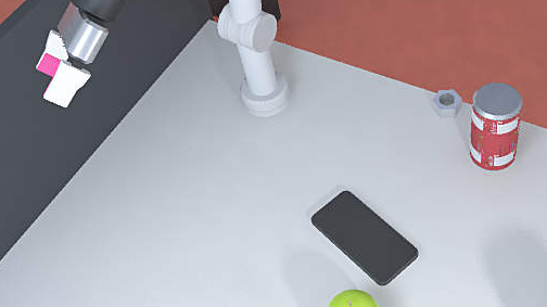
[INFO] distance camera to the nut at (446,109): 114.8 centimeters
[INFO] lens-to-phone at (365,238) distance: 105.3 centimeters
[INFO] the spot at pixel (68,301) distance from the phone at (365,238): 40.8 centimeters
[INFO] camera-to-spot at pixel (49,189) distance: 118.1 centimeters
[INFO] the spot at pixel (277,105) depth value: 120.9 centimeters
